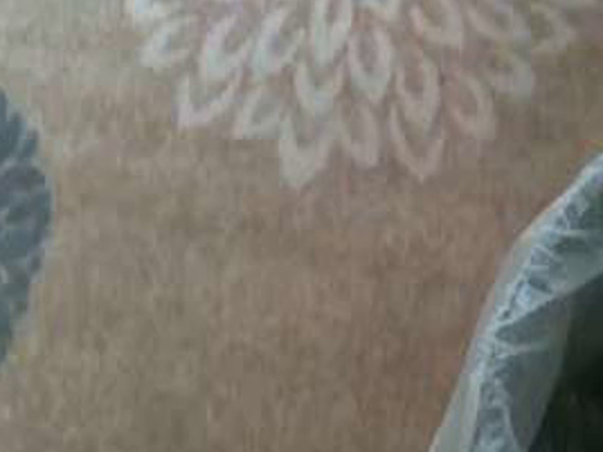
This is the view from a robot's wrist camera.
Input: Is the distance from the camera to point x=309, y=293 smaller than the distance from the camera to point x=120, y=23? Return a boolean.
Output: true
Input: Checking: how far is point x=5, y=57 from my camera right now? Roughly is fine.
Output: approx. 0.67 m
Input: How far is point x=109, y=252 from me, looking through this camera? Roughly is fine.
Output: approx. 0.59 m
